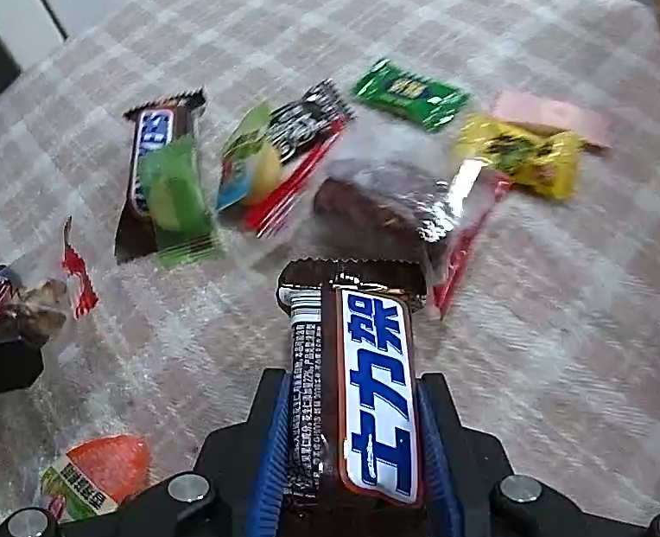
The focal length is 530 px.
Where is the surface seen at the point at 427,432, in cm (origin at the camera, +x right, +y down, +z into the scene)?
(1.9, 3.2, 9.9)

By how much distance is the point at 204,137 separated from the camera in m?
0.233

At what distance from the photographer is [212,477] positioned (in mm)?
83

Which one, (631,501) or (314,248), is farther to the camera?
(314,248)

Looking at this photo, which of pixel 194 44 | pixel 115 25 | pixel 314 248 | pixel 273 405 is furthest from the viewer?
pixel 115 25

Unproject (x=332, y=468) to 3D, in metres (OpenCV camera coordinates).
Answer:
(0.000, 0.040, 0.103)

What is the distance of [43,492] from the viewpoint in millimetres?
154

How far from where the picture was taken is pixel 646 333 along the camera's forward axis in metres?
0.151

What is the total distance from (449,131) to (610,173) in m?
0.067

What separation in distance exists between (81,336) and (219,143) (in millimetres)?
103

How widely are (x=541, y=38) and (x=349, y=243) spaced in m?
0.149

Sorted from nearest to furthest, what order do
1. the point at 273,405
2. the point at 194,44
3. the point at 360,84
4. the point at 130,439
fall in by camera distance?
the point at 273,405 < the point at 130,439 < the point at 360,84 < the point at 194,44

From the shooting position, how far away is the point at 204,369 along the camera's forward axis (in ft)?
0.566

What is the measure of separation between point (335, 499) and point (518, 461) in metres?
0.068

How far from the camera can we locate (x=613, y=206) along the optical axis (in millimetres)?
176

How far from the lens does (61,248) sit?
215 mm

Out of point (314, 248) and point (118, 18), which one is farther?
point (118, 18)

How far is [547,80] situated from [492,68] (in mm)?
26

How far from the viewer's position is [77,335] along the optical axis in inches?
7.47

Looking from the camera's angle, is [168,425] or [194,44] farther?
[194,44]

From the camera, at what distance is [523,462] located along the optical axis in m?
0.140

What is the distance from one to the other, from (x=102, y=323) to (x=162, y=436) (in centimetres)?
5.4

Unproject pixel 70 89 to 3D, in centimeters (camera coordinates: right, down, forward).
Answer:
(-15.7, -10.6, 28.1)
